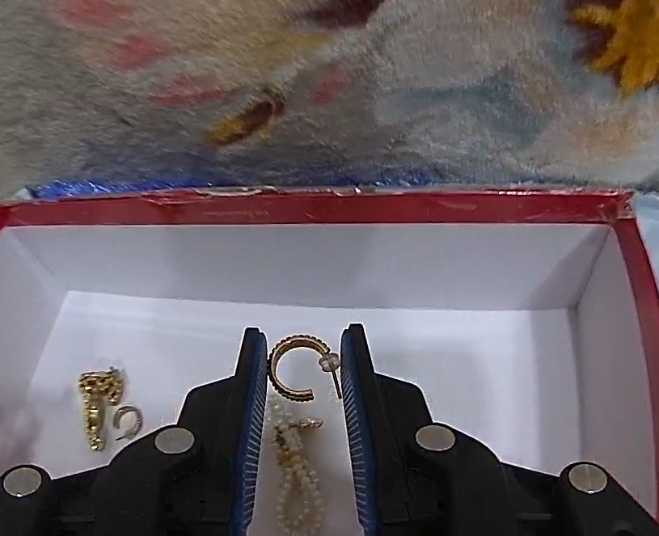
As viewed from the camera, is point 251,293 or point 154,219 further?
point 251,293

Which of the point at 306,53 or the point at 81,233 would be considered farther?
the point at 81,233

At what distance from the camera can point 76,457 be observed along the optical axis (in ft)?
0.786

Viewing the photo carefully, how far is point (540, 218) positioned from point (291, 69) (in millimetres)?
124

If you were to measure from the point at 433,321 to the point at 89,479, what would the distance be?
201 mm

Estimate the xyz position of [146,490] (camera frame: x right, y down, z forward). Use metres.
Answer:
(-0.026, 0.033, 0.064)

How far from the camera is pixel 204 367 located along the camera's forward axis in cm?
25.9

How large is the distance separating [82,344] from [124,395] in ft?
0.167

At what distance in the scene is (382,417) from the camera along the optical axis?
0.088 metres

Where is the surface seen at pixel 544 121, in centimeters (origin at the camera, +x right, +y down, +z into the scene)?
(10.4, -6.8, 21.8)

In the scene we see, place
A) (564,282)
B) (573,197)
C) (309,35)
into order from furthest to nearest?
(564,282), (309,35), (573,197)

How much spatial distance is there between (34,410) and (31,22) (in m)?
0.221

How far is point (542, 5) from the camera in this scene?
16.4cm

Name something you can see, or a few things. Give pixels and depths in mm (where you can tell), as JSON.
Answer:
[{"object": "pearl strand", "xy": [299, 483]}, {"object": "gold hoop earring", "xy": [291, 368]}, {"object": "box", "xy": [303, 206], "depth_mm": 200}]

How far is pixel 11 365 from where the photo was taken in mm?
257

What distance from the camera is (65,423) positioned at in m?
0.253

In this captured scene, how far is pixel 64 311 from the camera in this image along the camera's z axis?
0.298m

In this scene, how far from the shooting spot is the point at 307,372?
9.26 inches
